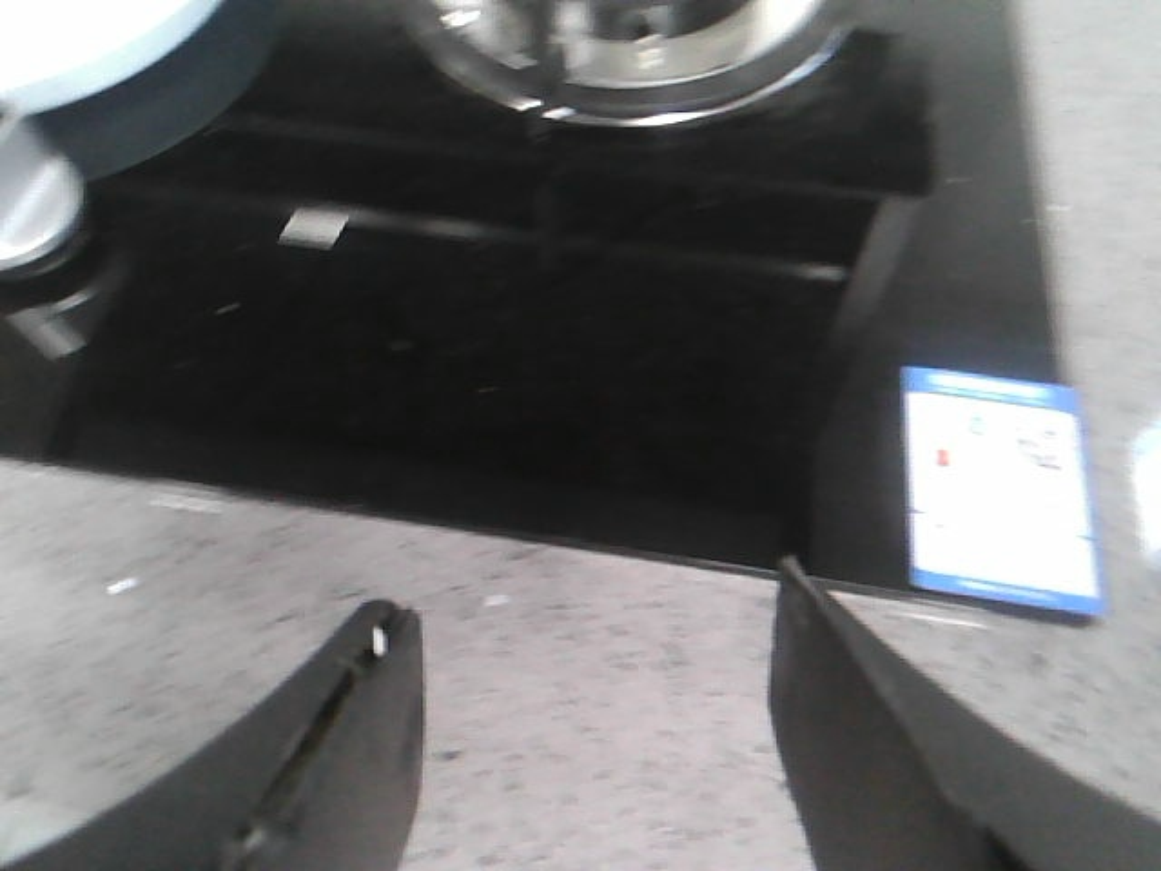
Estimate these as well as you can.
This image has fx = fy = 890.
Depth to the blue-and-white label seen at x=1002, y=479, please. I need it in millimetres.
roughly 244mm

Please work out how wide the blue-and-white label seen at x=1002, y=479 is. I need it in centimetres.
roughly 4.9cm

